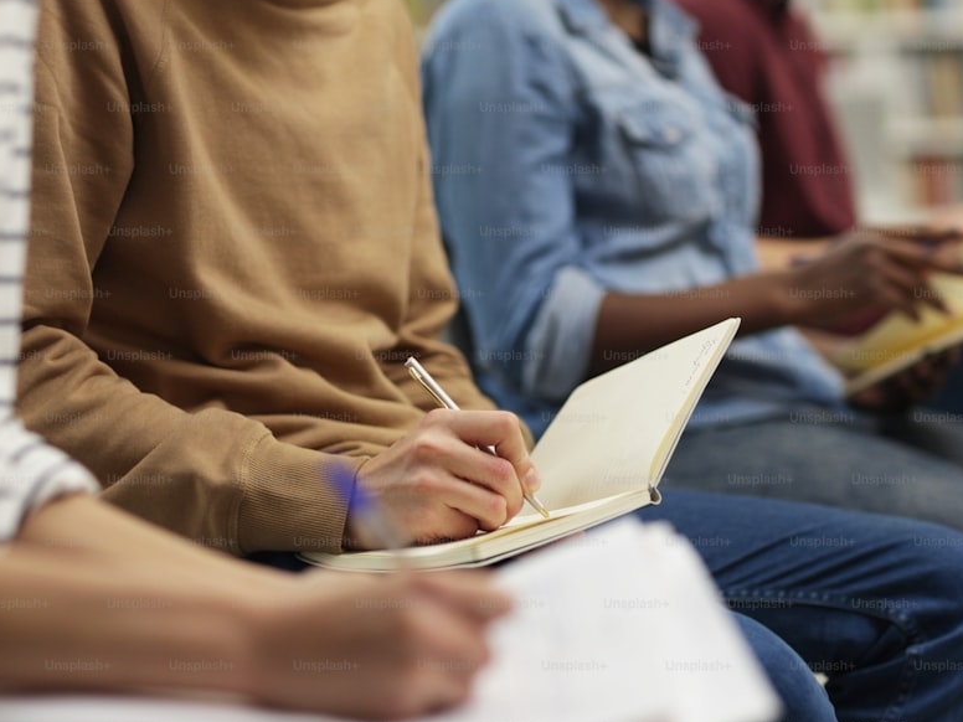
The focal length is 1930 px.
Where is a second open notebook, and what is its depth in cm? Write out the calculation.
Pixel: (588, 457)
Edge pixels: (339, 568), (737, 326)
Apparent size = sqrt((737 - 339)^2 + (568 - 326)^2) = 466 px
Real size ≈ 23.8 cm
Distance = focal length * real size / apparent size = 1930 * 23.8 / 466 = 98.6 cm
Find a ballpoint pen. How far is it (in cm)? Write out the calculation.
Pixel: (453, 406)
Edge pixels: (407, 359), (546, 516)
Apparent size = sqrt((546 - 407)^2 + (516 - 359)^2) = 210 px
Real size ≈ 11.0 cm
Distance = focal length * real size / apparent size = 1930 * 11.0 / 210 = 101.1 cm
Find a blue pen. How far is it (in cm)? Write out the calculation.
Pixel: (367, 515)
Edge pixels: (330, 464), (406, 567)
Apparent size = sqrt((406 - 330)^2 + (567 - 464)^2) = 128 px
Real size ≈ 6.3 cm
Distance = focal length * real size / apparent size = 1930 * 6.3 / 128 = 95.0 cm
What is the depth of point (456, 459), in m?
0.941
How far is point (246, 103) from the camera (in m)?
1.052
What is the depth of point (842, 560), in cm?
112.4
